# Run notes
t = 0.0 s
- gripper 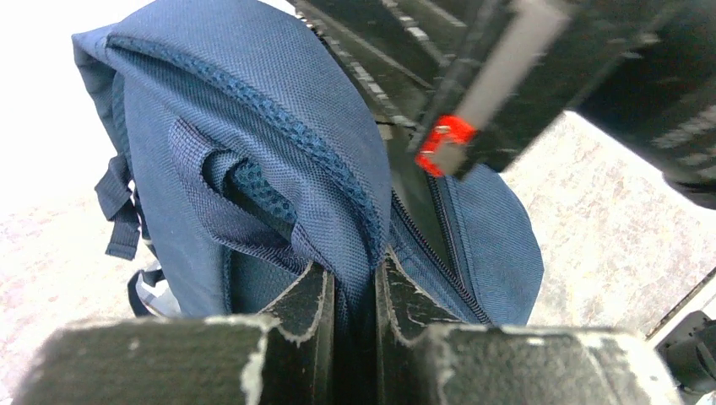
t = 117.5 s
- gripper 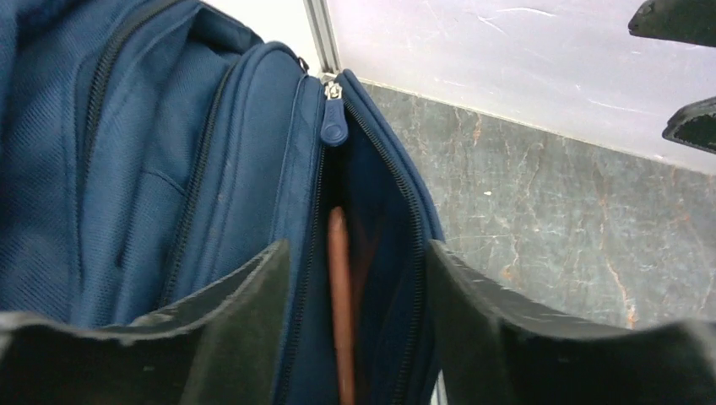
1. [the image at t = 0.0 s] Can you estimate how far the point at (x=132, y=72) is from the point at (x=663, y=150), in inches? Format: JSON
{"estimate_in": 6.0}
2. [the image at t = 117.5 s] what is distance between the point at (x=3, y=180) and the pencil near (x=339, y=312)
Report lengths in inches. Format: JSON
{"estimate_in": 4.8}
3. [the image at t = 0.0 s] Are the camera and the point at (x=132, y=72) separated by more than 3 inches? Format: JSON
{"estimate": true}
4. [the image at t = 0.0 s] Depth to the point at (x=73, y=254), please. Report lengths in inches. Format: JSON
{"estimate_in": 21.9}
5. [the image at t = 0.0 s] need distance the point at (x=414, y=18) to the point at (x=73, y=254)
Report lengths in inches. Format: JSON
{"estimate_in": 26.2}
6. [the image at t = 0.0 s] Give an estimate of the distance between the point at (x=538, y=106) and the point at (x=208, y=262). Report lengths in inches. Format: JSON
{"estimate_in": 5.3}
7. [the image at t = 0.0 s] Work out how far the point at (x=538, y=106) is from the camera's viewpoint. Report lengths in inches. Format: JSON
{"estimate_in": 2.7}
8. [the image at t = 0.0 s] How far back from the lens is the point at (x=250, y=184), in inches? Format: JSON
{"estimate_in": 5.1}
